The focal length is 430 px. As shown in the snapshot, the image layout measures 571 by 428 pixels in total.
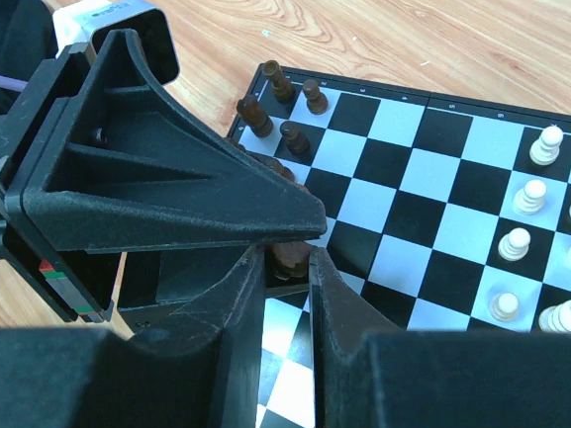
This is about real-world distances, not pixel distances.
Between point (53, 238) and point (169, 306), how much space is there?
1.86 inches

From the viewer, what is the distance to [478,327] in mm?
238

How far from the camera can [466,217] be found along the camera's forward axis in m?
0.258

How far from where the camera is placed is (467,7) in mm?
319

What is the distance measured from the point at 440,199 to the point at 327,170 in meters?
0.080

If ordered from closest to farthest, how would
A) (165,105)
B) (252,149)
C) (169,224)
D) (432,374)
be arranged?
(432,374)
(169,224)
(165,105)
(252,149)

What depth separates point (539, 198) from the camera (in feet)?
0.740

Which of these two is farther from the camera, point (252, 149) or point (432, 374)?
point (252, 149)

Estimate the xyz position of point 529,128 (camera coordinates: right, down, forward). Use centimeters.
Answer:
(15.6, -5.4, 26.1)

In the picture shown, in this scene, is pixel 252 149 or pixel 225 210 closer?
pixel 225 210

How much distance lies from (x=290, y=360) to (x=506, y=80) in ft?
0.796

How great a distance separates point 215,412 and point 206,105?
0.338 m

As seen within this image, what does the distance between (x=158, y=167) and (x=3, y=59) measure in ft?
1.253

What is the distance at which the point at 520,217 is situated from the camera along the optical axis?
9.74 inches

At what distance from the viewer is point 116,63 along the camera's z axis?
16.5cm

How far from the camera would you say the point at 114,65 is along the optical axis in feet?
0.533

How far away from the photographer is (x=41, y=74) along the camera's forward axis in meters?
0.162

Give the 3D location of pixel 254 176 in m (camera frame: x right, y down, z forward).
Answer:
(-0.010, -0.012, 0.140)

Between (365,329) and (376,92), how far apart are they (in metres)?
0.258

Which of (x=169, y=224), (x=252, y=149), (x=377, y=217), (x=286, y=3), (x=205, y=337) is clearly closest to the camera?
(x=205, y=337)

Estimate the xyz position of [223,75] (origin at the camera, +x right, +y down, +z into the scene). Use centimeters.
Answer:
(-5.5, -12.3, 37.8)

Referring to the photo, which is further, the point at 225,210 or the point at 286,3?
the point at 286,3

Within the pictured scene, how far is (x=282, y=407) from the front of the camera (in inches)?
10.30
